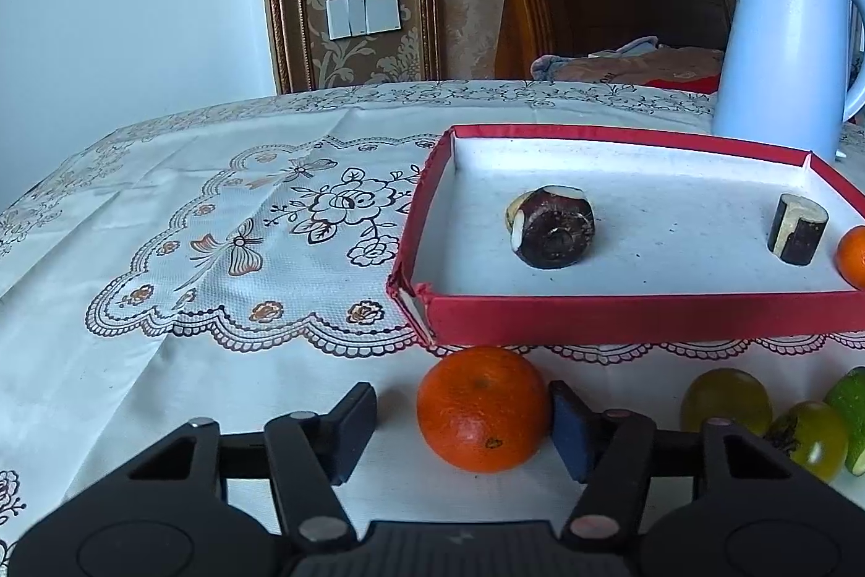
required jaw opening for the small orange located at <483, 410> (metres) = 0.04
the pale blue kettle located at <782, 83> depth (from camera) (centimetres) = 33
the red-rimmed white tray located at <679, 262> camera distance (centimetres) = 24
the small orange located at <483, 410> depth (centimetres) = 13
